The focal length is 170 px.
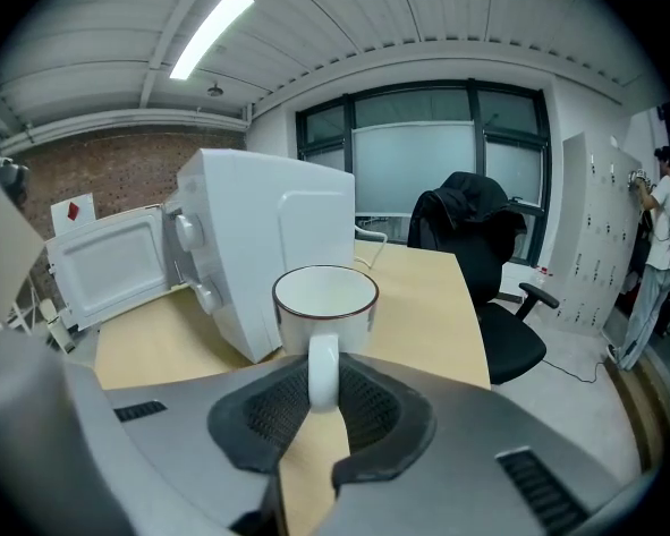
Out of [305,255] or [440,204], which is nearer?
[305,255]

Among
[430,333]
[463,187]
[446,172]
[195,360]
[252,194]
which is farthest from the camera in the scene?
[446,172]

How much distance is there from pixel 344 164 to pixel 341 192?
2.608 metres

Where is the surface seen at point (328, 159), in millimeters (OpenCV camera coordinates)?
(-94, -1783, 2542)

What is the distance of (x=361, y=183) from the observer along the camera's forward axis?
8.027ft

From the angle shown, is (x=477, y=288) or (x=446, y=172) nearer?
(x=477, y=288)

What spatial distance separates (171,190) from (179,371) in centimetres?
319.4

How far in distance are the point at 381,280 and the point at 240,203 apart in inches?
15.54

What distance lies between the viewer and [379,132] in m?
2.042

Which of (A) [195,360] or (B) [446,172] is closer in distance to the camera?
(A) [195,360]

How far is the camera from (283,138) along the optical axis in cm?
238.7

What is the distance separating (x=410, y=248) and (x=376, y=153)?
2.145m

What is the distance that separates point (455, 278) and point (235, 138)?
13.235 ft

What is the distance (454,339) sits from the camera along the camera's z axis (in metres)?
0.253

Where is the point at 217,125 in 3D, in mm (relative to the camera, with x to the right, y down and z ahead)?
(-1984, -2480, 2054)

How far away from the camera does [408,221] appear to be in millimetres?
2353

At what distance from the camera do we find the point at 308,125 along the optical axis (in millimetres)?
2509

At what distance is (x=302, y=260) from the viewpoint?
24.3cm

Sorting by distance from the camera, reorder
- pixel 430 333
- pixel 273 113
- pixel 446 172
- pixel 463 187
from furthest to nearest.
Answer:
pixel 273 113 → pixel 446 172 → pixel 463 187 → pixel 430 333

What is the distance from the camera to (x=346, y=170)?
94.32 inches

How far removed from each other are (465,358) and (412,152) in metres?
2.558

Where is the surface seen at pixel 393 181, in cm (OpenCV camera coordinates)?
(83.7, -120.7, 222.0)

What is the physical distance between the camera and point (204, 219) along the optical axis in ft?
0.443
